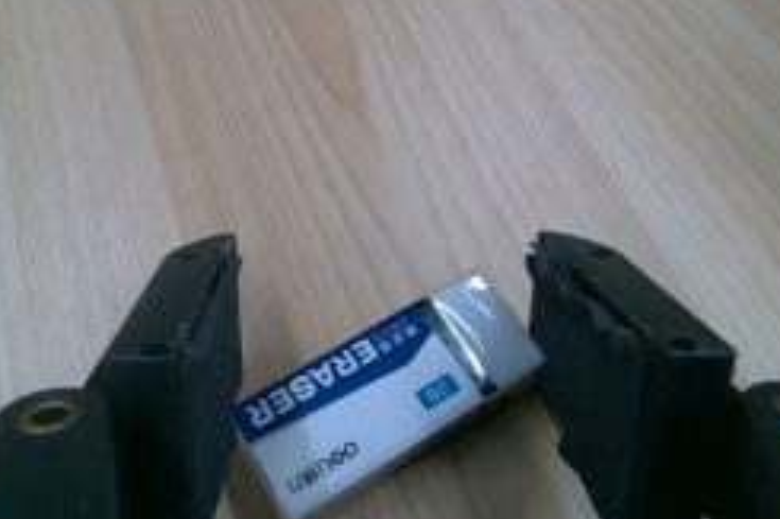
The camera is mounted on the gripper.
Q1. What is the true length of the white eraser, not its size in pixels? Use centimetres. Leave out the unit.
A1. 4.0

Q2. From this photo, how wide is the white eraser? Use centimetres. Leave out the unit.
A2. 1.8

